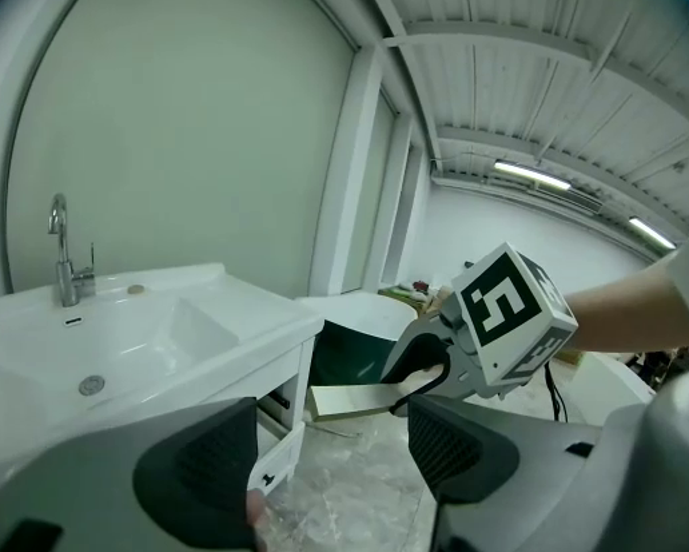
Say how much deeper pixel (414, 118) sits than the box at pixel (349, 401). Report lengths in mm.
1919 millimeters.

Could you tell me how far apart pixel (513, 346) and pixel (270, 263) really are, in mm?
1165 millimeters.

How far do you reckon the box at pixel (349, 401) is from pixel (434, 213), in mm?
4286 millimeters.

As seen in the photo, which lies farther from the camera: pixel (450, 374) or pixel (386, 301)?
Pixel (386, 301).

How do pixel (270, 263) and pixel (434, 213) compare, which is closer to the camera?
Pixel (270, 263).

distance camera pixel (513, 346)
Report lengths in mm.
101 millimeters.

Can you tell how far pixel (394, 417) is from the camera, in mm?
1068 millimeters.

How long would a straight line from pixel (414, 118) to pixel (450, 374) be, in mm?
2881 millimeters.

